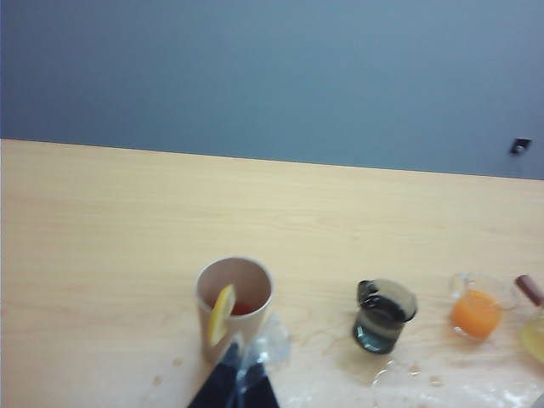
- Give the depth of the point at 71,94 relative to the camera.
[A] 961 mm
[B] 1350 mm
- [A]
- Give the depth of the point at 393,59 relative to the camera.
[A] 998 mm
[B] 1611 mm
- [A]
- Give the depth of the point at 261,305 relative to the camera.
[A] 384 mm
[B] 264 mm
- [A]
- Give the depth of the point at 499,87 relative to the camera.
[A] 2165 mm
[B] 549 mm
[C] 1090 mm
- [C]
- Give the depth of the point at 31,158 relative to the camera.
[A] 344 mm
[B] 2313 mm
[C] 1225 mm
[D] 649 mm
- [D]
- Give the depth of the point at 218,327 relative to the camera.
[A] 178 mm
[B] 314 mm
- [B]
